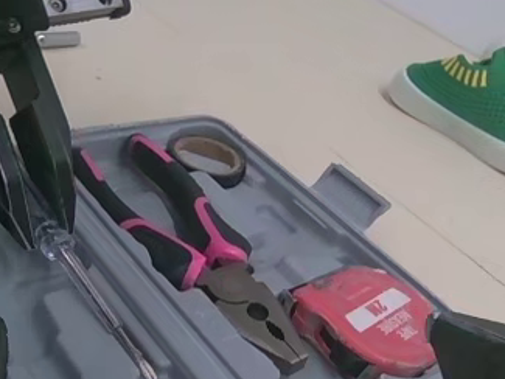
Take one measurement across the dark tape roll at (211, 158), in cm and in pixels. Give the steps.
True span ≈ 4.3 cm
Endpoints: (174, 139), (243, 175)
Span in pixels = √((243 − 174)² + (175 − 139)²) = 78 px
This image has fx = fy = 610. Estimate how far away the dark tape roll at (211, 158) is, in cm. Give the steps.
Distance = focal length × true span / span in pixels = 610 × 4.3 / 78 = 33.6 cm
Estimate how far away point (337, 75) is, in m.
0.50
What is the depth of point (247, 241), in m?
0.27
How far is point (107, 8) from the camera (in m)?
0.24
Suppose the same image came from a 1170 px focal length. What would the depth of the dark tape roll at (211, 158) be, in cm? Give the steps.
Distance = focal length × true span / span in pixels = 1170 × 4.3 / 78 = 64.5 cm
